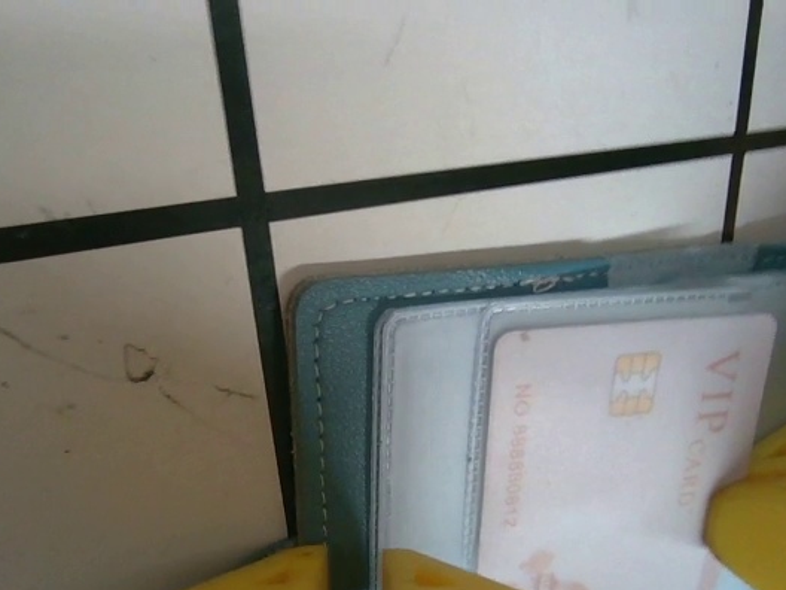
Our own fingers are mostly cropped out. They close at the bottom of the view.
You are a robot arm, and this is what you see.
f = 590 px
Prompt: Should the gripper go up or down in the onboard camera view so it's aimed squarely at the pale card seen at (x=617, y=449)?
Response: Direction: up.

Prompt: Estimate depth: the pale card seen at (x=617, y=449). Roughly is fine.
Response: The pale card seen at (x=617, y=449) sits about 105 mm away.

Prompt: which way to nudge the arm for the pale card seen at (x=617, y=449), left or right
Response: For the pale card seen at (x=617, y=449), it's right.

